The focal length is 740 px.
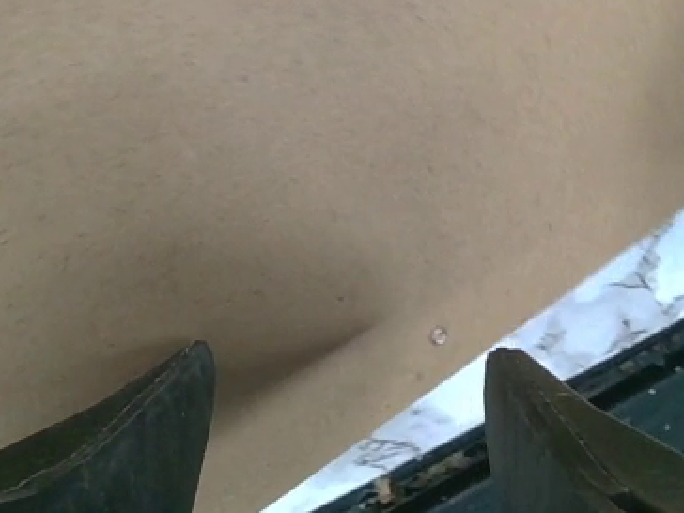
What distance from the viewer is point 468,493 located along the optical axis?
0.253 metres

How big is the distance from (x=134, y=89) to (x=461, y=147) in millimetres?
72

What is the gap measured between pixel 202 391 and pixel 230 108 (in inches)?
2.12

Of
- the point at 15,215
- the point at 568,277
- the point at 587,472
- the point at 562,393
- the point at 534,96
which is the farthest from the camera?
the point at 568,277

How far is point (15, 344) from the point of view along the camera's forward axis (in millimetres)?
142

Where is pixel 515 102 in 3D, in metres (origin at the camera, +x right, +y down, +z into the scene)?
(0.040, -0.036, 0.170)

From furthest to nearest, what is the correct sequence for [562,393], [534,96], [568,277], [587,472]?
[568,277], [534,96], [562,393], [587,472]

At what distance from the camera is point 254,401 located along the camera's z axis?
164 millimetres

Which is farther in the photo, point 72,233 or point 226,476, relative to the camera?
point 226,476

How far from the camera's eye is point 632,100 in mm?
186

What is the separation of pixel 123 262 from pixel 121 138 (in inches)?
0.94

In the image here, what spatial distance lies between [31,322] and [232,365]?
42 mm

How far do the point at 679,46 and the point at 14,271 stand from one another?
16.5 cm

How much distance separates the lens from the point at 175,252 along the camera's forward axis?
0.148m

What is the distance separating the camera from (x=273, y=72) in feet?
0.472

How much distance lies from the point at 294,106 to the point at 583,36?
0.074 m

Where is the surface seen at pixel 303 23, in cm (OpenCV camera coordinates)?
(-0.7, -4.5, 14.3)

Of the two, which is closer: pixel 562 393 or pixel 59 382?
pixel 562 393

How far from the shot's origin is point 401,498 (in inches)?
9.71

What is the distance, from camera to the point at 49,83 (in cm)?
13.0

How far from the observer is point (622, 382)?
265 millimetres

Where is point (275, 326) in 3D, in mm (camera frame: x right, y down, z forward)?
(-15, 15, 163)
